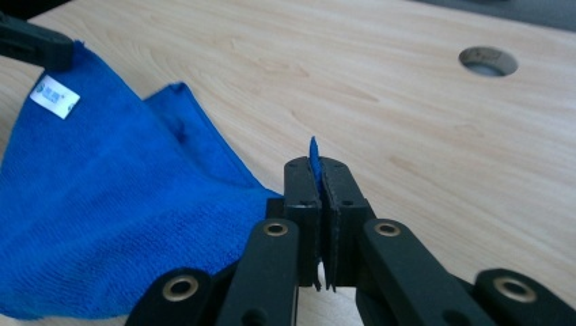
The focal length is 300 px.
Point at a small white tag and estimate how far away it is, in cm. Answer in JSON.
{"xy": [53, 95], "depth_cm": 22.7}
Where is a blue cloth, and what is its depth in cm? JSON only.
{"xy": [132, 197], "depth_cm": 19.7}
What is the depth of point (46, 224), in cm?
19.0
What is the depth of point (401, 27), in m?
0.323
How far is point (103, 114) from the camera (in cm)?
23.0
